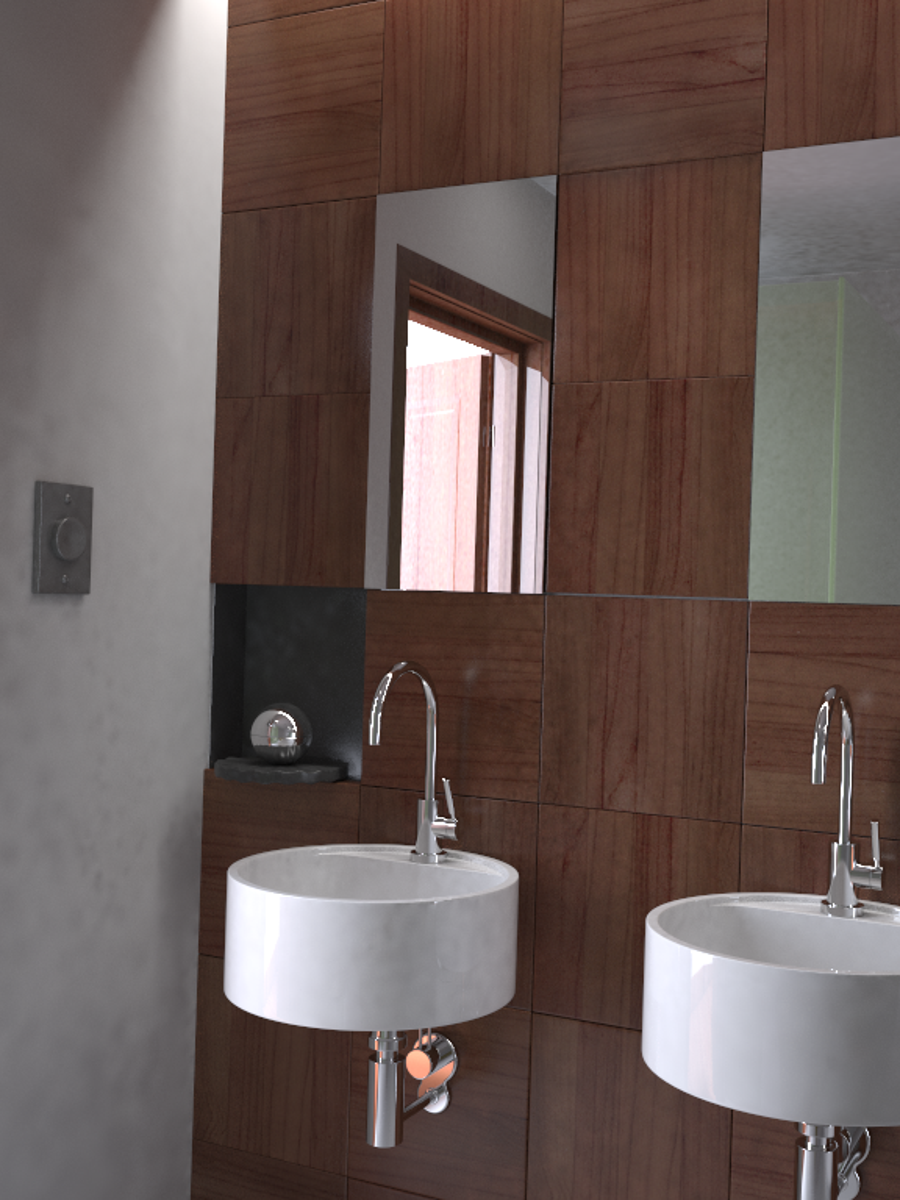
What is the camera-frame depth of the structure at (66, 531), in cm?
205.0
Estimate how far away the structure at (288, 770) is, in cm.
231.1
